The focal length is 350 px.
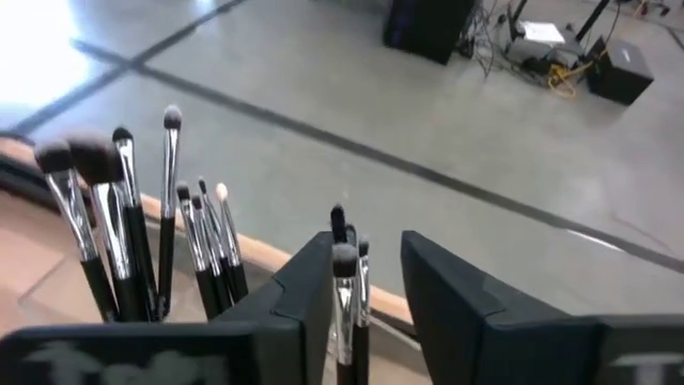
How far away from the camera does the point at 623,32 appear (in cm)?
314.6

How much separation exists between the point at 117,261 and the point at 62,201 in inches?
1.40

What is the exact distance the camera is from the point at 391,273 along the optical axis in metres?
1.240

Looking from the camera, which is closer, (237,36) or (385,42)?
(237,36)

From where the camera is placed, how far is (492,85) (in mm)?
2212

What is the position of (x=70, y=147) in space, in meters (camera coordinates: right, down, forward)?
(-0.112, -0.017, 0.143)

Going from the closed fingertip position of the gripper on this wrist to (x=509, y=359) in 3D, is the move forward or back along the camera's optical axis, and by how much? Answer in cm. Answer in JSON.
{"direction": "back", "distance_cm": 5.7}

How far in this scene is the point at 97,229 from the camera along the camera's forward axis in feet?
0.515

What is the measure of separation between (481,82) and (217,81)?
159.8 cm

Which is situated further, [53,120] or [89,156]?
[53,120]

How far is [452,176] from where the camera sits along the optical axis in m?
1.603

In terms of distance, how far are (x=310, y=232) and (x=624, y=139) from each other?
199.6 centimetres

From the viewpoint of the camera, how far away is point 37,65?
1.671 m

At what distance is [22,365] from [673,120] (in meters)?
3.141

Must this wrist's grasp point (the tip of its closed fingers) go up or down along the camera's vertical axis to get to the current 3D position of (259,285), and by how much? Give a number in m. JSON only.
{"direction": "down", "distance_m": 0.045}

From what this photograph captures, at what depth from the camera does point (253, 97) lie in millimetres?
1754

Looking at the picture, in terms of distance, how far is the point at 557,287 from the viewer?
131.0 centimetres

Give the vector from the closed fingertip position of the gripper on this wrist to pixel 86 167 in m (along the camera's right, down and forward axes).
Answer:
(-0.120, -0.028, 0.039)

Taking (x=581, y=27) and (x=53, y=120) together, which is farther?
(x=581, y=27)

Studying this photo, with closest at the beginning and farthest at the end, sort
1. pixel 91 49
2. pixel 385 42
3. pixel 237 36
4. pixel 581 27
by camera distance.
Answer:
pixel 91 49
pixel 237 36
pixel 385 42
pixel 581 27

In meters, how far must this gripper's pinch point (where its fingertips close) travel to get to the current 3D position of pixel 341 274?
0.016

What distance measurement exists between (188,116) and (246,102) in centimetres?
28.2

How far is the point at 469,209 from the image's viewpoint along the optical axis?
1490mm

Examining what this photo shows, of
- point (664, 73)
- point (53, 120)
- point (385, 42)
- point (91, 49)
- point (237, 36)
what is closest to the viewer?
point (53, 120)

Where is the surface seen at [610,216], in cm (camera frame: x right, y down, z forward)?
(125.7, 12.8, 159.7)

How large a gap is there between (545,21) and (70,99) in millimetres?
3447

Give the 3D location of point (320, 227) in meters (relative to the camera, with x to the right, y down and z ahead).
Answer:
(-0.075, 0.143, 1.305)
